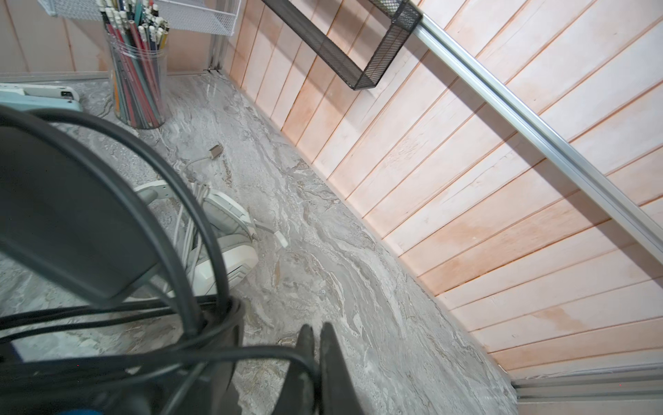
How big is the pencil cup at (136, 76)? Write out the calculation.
True size: about 14.3 cm
Opposite edges: (136, 47), (138, 128)
Apparent size = sqrt((138 - 136)^2 + (128 - 47)^2) = 81 px
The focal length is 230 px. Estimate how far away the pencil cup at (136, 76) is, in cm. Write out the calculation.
Distance from the camera = focal length * true size / apparent size = 230 * 14.3 / 81 = 40.6 cm
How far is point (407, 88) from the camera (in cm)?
49.3
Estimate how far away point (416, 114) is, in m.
0.50
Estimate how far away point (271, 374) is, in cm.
33.9
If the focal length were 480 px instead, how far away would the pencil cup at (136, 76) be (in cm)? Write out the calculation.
Distance from the camera = focal length * true size / apparent size = 480 * 14.3 / 81 = 84.7 cm
